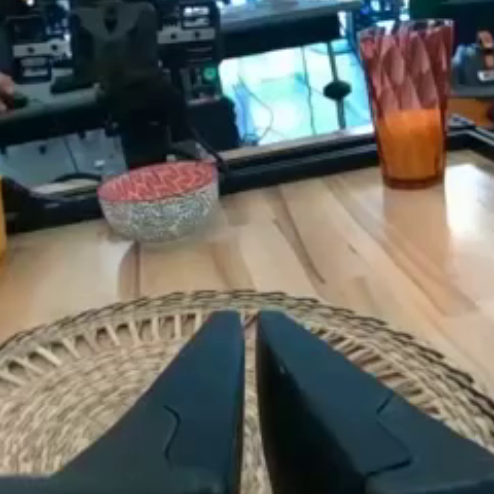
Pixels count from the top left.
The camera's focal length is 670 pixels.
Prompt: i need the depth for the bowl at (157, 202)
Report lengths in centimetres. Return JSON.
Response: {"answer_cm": 59.1}

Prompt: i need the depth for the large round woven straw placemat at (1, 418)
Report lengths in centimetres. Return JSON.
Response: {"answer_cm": 39.0}

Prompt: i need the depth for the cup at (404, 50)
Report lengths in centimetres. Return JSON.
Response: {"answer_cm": 63.3}

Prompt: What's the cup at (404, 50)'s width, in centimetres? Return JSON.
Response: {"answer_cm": 7.2}

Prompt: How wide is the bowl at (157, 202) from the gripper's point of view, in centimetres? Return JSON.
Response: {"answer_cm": 10.7}

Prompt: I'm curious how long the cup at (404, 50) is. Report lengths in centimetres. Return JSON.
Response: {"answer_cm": 16.1}

